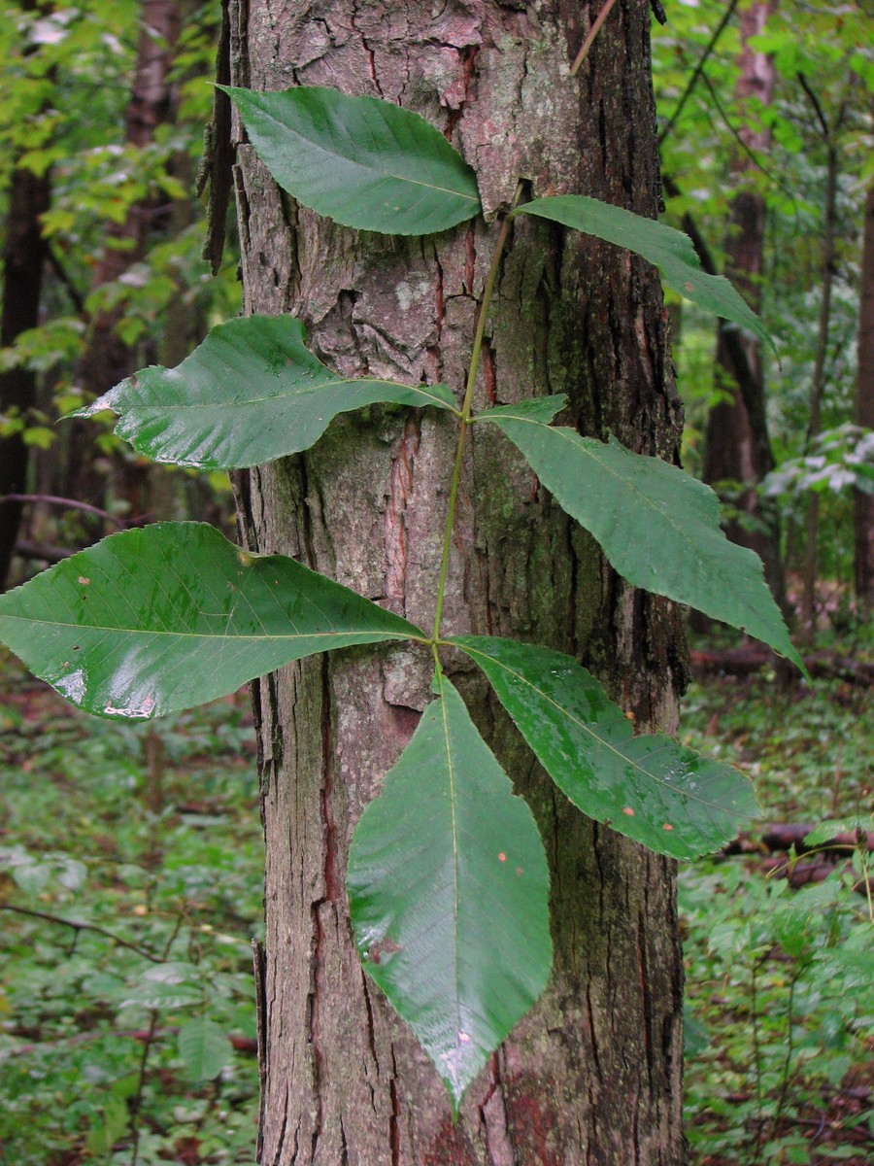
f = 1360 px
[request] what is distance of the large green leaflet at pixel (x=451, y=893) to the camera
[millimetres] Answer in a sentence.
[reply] The camera sees the large green leaflet at pixel (x=451, y=893) at a depth of 559 mm.
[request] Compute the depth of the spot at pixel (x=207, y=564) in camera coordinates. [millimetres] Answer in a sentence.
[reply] In this image, the depth of the spot at pixel (x=207, y=564) is roughly 647 mm.
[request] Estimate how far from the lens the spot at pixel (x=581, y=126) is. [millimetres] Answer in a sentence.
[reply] The spot at pixel (x=581, y=126) has a depth from the camera of 703 mm.
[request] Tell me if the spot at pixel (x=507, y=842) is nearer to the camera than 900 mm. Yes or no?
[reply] Yes
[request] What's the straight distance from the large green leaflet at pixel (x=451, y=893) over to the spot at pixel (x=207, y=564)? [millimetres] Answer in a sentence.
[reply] A string stretched from the large green leaflet at pixel (x=451, y=893) to the spot at pixel (x=207, y=564) would measure 199 mm.
